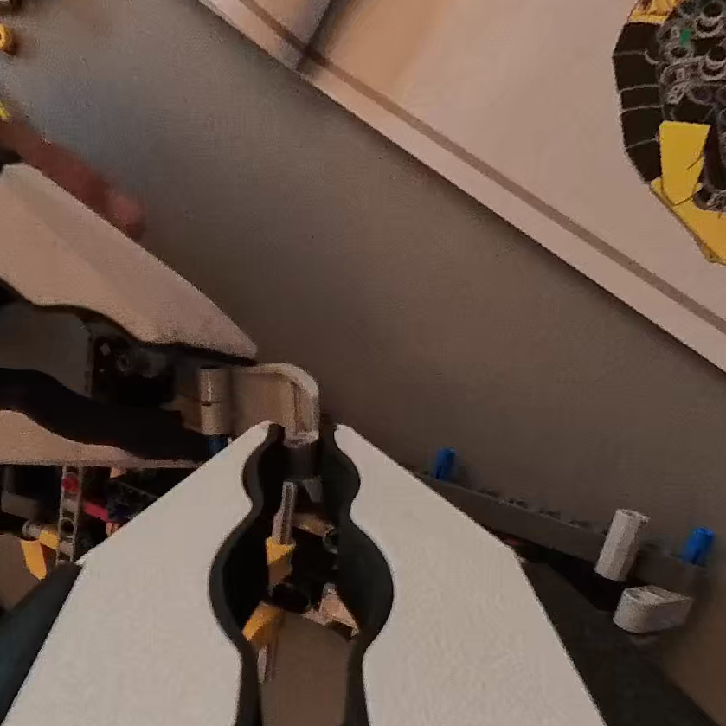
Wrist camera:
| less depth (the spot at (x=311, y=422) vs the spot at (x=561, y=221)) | The spot at (x=311, y=422). |
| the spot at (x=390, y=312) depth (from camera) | 8 in. |
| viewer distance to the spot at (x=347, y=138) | 8 in. |
